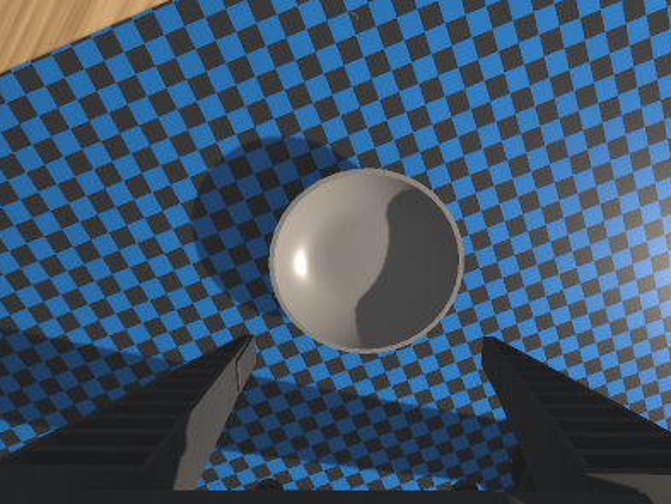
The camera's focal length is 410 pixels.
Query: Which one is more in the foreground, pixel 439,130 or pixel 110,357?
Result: Pixel 439,130.
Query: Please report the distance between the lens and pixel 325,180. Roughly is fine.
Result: Approx. 23 cm.
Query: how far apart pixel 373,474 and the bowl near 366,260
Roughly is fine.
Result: Approx. 18 cm.
